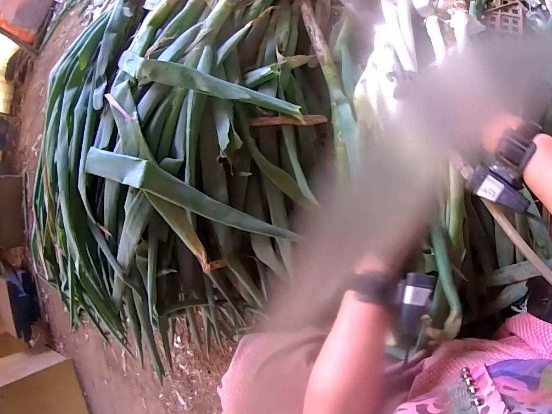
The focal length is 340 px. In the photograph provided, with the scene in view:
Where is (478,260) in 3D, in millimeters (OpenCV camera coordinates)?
(340, 90, 494)

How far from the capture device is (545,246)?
1.362ft

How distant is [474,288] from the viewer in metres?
0.505

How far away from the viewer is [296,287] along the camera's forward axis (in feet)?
2.007

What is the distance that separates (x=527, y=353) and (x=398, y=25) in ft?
1.934

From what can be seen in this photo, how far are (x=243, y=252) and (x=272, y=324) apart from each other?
0.174m

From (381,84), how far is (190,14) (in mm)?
370

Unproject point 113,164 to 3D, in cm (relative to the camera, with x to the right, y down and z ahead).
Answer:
(-26.2, -6.9, 48.8)

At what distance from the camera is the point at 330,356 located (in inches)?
13.04

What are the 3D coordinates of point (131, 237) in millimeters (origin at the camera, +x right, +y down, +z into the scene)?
(-232, 42, 499)

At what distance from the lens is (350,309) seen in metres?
0.348

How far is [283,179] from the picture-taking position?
551 mm

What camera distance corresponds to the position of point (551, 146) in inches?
9.20

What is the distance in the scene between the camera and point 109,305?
564 millimetres

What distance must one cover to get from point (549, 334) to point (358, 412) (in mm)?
287

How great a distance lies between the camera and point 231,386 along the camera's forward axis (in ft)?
1.329
